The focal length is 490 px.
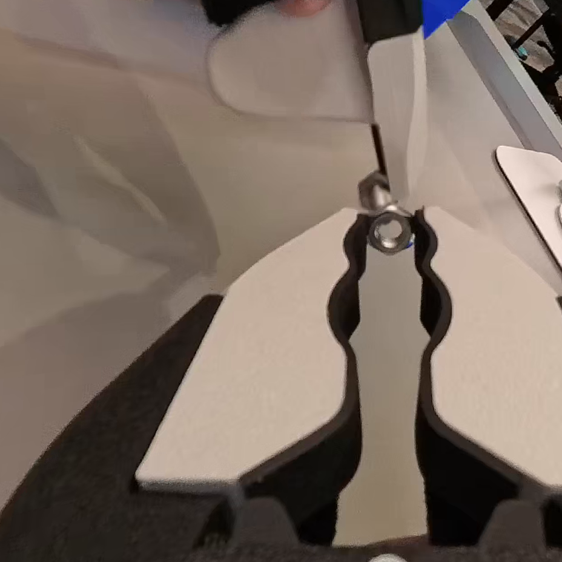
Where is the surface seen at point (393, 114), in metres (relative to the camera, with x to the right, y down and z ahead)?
(0.033, -0.048, 0.132)

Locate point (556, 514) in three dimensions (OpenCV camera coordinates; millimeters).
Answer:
(35, 29, 57)

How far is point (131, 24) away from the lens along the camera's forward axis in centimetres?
26.3

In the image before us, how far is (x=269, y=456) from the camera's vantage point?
6.9cm

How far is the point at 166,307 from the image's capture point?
0.20 metres

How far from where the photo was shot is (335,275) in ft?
0.33

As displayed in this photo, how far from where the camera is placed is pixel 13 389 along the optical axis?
0.16m

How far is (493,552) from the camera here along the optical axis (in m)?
0.05

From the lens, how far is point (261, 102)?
0.459 ft

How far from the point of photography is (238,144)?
0.26m

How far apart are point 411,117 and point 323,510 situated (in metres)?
0.14

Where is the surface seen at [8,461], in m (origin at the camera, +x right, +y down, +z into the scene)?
(-0.069, 0.048, 0.156)

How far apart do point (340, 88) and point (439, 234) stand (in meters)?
0.06

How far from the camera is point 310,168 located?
10.97 inches
